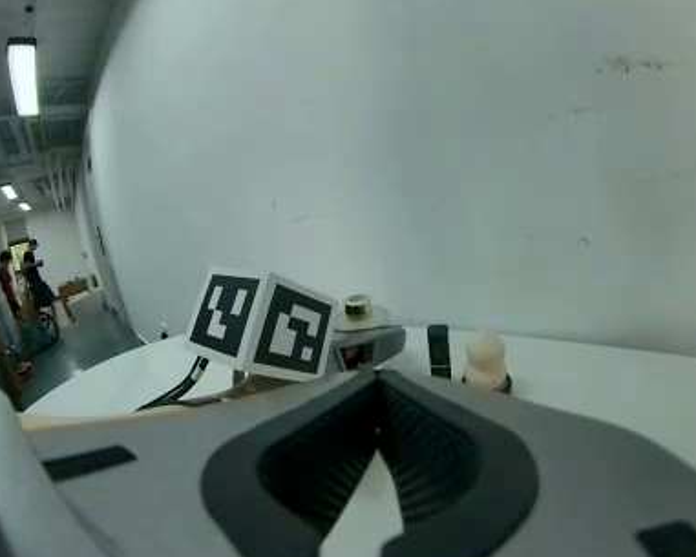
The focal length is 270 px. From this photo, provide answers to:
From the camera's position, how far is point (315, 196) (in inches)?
18.08

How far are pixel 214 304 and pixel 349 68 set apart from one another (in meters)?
0.367

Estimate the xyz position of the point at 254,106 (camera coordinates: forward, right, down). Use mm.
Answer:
(477, -195, -336)

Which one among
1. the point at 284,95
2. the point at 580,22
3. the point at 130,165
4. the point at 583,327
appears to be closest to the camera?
the point at 580,22

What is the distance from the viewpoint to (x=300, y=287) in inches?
7.79

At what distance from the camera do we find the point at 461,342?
1.184ft

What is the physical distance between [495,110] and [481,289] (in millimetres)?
227

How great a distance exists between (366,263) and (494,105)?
293 mm

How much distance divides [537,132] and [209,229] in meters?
0.781

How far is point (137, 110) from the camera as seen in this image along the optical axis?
2.981 ft

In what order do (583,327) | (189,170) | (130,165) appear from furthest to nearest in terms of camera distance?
(130,165), (189,170), (583,327)

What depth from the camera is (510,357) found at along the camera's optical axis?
30.5 centimetres

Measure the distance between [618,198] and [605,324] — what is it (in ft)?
0.506

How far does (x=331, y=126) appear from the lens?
390mm

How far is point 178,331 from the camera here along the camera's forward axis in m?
1.279

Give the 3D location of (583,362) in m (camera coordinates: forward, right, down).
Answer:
(0.251, 0.263, 0.107)

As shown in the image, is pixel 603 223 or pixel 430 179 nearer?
pixel 603 223

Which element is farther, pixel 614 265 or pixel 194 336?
pixel 614 265

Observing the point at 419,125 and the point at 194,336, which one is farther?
the point at 419,125

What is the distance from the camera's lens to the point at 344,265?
47.1 centimetres

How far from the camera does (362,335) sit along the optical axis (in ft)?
0.848

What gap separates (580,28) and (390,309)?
458 mm

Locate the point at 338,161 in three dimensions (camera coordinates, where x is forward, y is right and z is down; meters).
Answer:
(0.405, -0.017, -0.181)
